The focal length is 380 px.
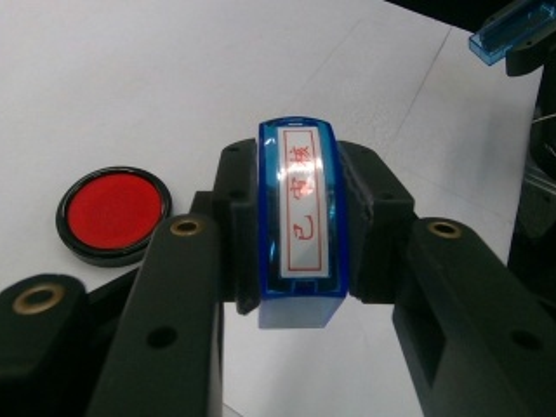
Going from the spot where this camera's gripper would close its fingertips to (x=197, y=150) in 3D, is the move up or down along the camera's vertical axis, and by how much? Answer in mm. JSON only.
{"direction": "up", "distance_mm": 39}

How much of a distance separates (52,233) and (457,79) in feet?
1.254

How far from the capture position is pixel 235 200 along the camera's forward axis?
0.280 feet

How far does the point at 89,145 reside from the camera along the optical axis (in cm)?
27.1

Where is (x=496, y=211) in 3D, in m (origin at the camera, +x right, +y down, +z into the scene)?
(0.167, 0.002, 0.291)

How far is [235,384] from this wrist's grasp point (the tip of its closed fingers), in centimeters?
13.4

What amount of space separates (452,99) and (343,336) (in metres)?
0.260

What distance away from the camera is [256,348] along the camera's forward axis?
0.685ft

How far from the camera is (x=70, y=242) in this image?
0.214 m

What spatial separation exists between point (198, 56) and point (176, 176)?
0.463 feet

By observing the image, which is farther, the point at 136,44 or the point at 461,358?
the point at 136,44

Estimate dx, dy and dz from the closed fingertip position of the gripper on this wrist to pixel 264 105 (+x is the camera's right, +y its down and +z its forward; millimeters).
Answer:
(-13, -83, 212)

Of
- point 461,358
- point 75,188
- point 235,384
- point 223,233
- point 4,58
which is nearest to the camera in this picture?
point 461,358

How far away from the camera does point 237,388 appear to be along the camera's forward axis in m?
0.196

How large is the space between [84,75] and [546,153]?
777 mm

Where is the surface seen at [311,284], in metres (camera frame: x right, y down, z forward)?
(0.008, 0.019, 0.095)

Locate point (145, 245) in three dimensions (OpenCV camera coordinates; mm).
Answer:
(-79, 22, 220)

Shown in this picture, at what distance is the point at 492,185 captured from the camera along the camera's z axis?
1.002 feet

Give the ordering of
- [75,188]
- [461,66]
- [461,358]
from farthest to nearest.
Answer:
[461,66], [75,188], [461,358]

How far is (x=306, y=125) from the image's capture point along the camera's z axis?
108mm

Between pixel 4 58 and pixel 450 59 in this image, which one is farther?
pixel 450 59

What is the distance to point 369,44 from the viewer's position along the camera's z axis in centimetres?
39.2

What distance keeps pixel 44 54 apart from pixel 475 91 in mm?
399

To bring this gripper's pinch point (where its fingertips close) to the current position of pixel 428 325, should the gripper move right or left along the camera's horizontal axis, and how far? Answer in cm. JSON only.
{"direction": "right", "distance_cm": 2.8}

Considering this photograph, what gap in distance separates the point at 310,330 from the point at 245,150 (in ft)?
0.469

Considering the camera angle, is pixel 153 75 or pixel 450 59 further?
pixel 450 59

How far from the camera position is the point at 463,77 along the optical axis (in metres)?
0.384
